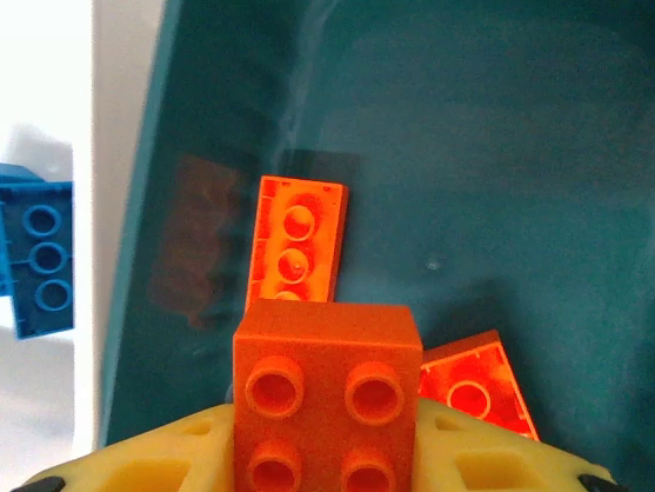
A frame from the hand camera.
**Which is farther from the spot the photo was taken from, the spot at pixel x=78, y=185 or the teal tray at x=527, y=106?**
teal tray at x=527, y=106

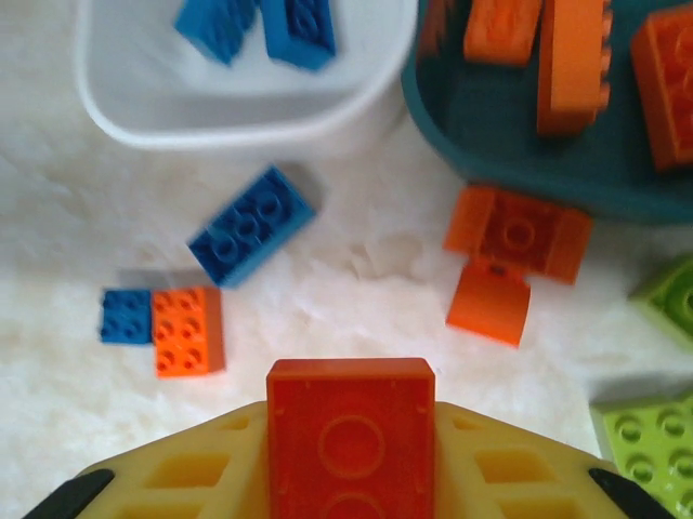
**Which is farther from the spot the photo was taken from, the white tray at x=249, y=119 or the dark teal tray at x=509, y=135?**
white tray

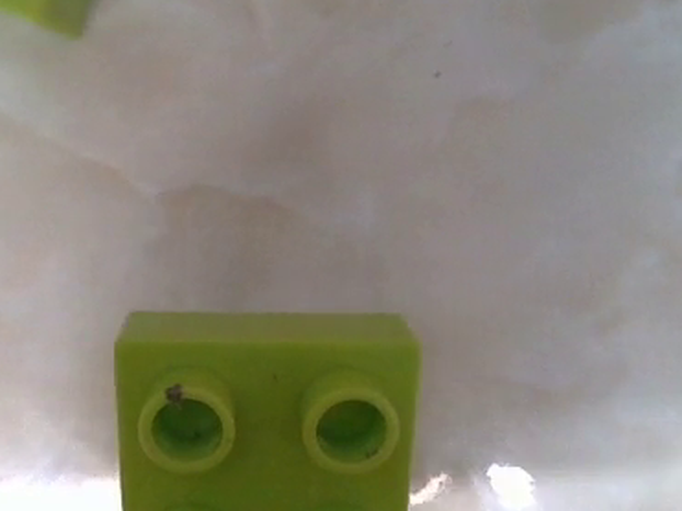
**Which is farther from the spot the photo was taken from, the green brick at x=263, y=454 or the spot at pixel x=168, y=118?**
spot at pixel x=168, y=118

